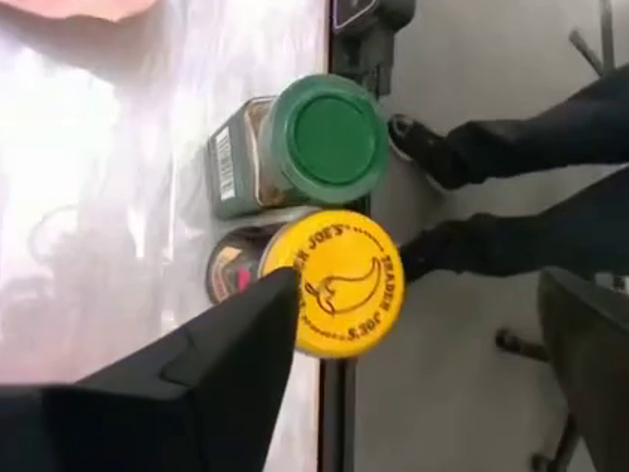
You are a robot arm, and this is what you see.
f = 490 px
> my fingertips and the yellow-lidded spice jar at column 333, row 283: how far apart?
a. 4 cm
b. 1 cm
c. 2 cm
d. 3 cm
a
